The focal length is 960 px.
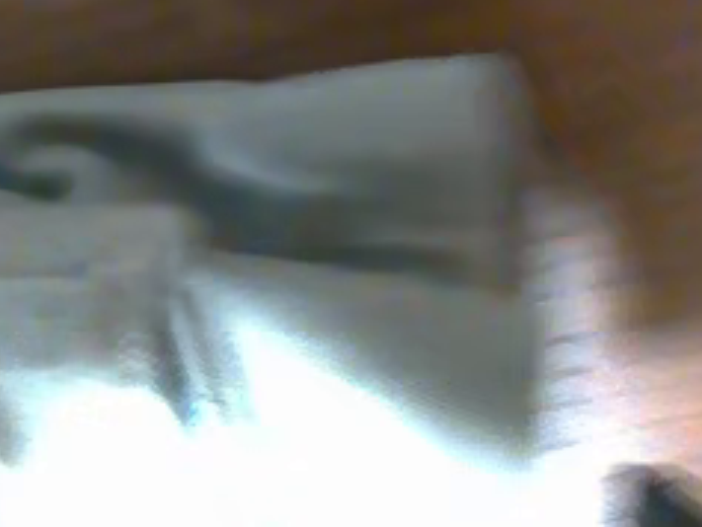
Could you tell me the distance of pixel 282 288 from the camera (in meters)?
0.102

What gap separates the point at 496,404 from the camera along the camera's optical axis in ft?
0.359

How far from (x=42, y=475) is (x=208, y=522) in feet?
0.065

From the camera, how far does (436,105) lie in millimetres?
102

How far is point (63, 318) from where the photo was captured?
3.86 inches

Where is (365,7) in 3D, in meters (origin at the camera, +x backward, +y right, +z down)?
(-0.100, 0.001, -0.027)

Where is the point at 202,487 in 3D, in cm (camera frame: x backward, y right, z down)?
(-11.0, -1.7, 2.5)

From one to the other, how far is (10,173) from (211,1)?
0.030m

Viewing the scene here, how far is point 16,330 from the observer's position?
0.323 ft

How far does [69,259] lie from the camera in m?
0.098

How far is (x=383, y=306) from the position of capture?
0.104m

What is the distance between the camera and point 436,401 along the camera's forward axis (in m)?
0.107

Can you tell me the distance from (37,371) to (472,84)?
0.055 metres

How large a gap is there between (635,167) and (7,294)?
0.068 m

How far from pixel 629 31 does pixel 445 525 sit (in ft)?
0.196

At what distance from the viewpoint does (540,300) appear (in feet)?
0.365

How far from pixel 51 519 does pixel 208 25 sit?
0.060 meters

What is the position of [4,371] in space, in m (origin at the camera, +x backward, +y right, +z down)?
(-0.100, -0.036, 0.011)
